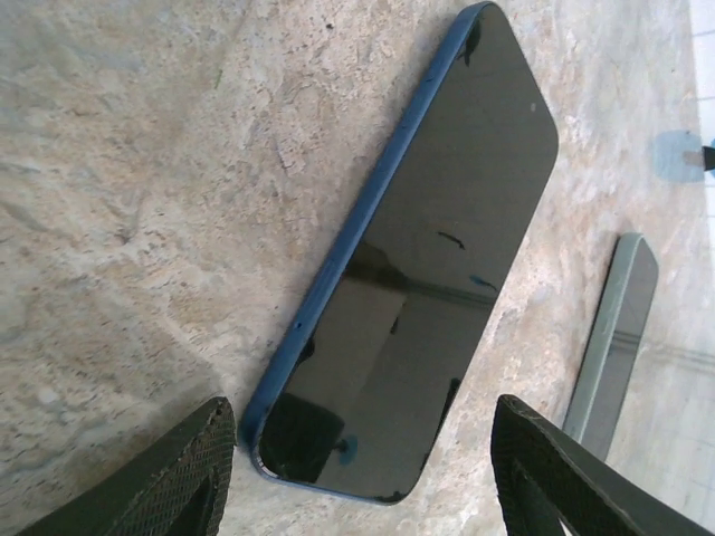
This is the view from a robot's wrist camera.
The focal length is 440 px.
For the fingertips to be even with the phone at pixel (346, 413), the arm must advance 13mm.
